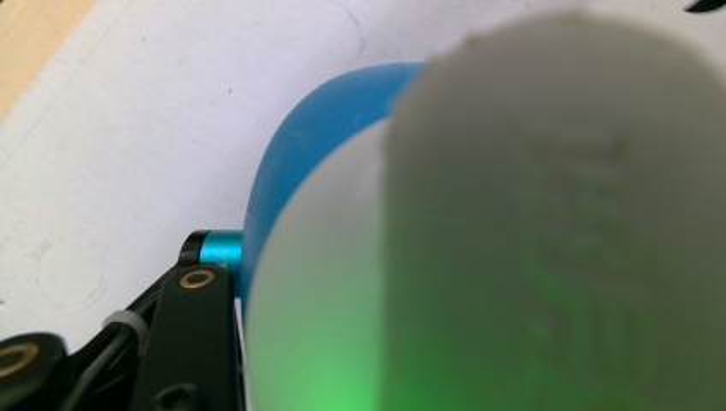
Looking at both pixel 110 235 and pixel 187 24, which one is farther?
pixel 187 24

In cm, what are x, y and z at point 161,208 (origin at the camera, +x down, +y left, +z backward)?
(0.2, 14.5, -26.7)

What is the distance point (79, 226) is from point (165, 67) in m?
0.133

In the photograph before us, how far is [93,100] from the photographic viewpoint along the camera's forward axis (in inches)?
11.01

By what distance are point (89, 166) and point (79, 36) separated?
0.106 meters

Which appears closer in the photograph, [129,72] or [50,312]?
[50,312]

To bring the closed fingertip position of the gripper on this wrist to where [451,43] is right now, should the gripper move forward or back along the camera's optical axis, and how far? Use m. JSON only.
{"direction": "forward", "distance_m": 0.163}

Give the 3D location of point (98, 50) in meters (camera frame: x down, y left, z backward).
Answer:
(-0.120, 0.205, -0.285)

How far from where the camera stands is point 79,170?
27.3 centimetres

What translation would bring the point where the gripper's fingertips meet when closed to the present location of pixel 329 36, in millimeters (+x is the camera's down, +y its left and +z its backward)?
(-135, 35, -167)

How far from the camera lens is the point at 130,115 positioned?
0.277 meters

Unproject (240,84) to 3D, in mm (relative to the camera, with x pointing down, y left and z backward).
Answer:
(-91, 92, -278)

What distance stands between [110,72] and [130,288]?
0.540 ft

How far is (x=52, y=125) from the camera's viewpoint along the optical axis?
278 millimetres

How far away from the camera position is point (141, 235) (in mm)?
264

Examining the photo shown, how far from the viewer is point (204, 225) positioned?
26.4 centimetres

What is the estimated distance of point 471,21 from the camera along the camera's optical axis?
0.279m

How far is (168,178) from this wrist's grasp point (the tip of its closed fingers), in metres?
0.219

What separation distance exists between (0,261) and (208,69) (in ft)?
0.663

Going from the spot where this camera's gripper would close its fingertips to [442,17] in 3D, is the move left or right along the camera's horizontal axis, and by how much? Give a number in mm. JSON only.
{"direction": "right", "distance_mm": 50}

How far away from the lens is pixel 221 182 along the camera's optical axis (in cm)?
26.8

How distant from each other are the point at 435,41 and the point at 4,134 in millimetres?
332

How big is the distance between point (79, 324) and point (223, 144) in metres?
0.160

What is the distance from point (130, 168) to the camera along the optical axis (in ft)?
0.890
